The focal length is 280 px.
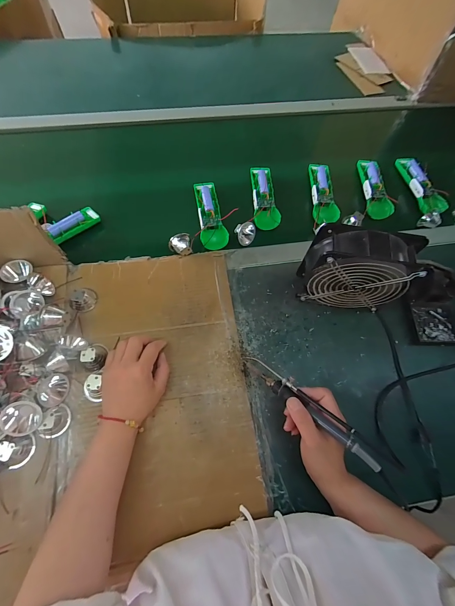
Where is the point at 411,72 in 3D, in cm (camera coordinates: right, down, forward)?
(38.6, -48.2, 57.7)

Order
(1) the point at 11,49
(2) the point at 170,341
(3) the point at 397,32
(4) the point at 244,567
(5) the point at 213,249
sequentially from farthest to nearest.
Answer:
(1) the point at 11,49 > (3) the point at 397,32 > (5) the point at 213,249 > (2) the point at 170,341 > (4) the point at 244,567

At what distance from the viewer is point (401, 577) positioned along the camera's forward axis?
206 millimetres

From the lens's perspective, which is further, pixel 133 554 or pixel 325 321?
pixel 325 321

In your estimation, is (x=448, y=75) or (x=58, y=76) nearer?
(x=448, y=75)

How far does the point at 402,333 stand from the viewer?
1.432 feet

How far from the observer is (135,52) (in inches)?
29.40

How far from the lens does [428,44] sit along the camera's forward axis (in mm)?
533

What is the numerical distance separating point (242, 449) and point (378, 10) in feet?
3.147

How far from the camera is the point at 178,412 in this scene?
0.391m

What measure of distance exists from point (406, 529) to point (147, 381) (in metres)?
0.339

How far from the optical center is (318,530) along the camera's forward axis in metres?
0.269

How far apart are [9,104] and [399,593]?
1.254 m

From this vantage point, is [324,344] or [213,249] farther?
[213,249]

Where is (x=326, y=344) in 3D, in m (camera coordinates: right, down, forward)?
(0.160, 0.067, 0.446)

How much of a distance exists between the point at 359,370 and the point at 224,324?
8.59 inches

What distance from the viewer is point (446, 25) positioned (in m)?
0.490

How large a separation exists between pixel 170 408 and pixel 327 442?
21.0 centimetres

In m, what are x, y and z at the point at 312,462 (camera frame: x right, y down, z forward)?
(0.099, 0.187, 0.323)

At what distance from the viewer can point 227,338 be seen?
0.440 meters

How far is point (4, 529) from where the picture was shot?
0.313 metres

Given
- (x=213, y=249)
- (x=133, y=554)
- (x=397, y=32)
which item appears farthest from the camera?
(x=397, y=32)

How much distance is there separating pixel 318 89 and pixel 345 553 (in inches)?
33.18
